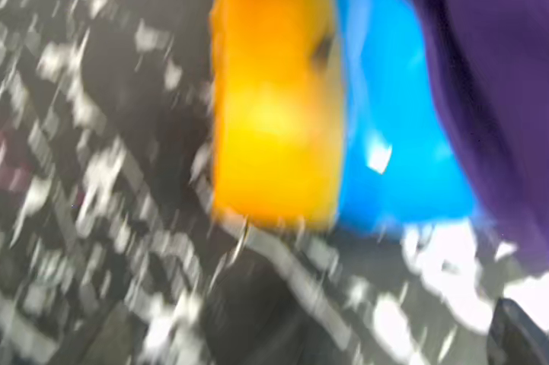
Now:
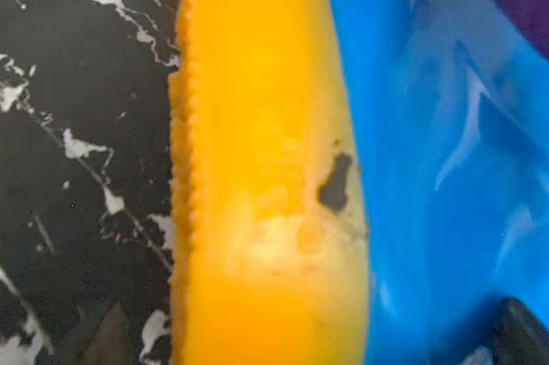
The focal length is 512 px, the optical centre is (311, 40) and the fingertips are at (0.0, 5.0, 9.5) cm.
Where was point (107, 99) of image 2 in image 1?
[168, 7]
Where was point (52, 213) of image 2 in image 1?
[131, 76]
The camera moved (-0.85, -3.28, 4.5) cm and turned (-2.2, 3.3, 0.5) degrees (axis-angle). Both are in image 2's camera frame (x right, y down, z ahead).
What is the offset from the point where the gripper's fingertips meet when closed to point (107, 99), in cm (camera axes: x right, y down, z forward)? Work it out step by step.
Match in image 1: (168, 7)
Lens distortion: small
With the camera's turn undone = (168, 7) rotated by (2.2, -3.3, -0.5) degrees = (135, -12)
Parallax in y = -12 - 99 = -111 px
Pixels from centre = -12 - 40 = -52 px
Depth = (focal length · move down - pixels from centre · move ahead) / parallax = (512 · (-3.28) - (-52) · 4.5) / (-111) = (-1679.36 - (-234)) / (-111) = -1445.36 / (-111) = 13.0 cm
Right of the camera = (x - centre x) · depth / focal length = (107 - 311) · 13.0 / 512 = -5.2 cm
Down from the camera = (y - centre y) · depth / focal length = (99 - 40) · 13.0 / 512 = 1.5 cm
From the fingertips = (right, down, depth) - fingertips = (-5.2, 1.5, 13.0) - (0.0, 5.0, 9.5) = (-5.2, -3.5, 3.5) cm
If I closed now, would that point be between the fingertips? no
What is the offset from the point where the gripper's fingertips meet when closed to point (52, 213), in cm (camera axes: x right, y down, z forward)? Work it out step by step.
Match in image 1: (131, 76)
Lens distortion: small
With the camera's turn undone = (131, 76) rotated by (2.2, -3.3, -0.5) degrees = (98, 59)
Parallax in y = 59 - 213 = -154 px
Pixels from centre = 59 - 40 = 19 px
Depth = (focal length · move down - pixels from centre · move ahead) / parallax = (512 · (-3.28) - 19 · 4.5) / (-154) = (-1679.36 - 85.5) / (-154) = -1764.86 / (-154) = 11.5 cm
Right of the camera ≈ -5.8 cm
Down from the camera ≈ 3.6 cm
From the fingertips = (right, down, depth) - fingertips = (-5.8, 3.6, 11.5) - (0.0, 5.0, 9.5) = (-5.8, -1.4, 2.0) cm
If I closed now, would that point be between the fingertips? no
